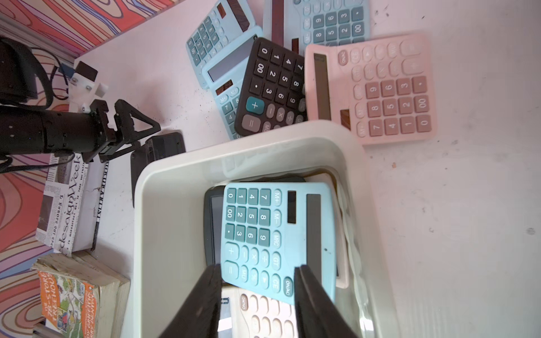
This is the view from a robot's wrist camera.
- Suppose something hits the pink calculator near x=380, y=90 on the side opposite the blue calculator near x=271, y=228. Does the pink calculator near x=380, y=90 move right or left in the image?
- Left.
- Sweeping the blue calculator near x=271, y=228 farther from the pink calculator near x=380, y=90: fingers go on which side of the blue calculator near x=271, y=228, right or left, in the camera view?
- Right.
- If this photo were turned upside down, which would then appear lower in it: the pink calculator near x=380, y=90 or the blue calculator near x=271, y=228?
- The pink calculator.
